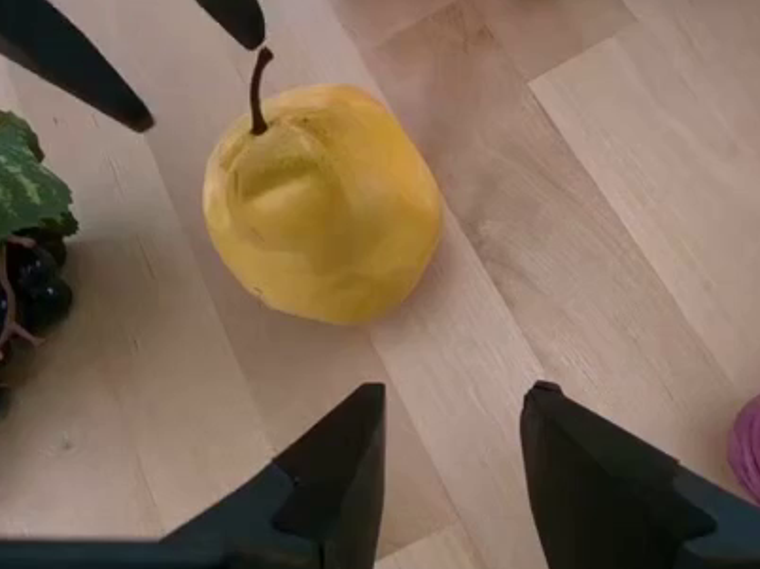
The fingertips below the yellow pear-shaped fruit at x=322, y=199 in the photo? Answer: yes
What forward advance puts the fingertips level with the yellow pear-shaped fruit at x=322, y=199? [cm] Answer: approximately 7.1 cm
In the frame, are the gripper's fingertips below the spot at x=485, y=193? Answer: yes
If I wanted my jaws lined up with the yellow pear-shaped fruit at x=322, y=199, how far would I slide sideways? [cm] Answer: 3.2 cm to the left
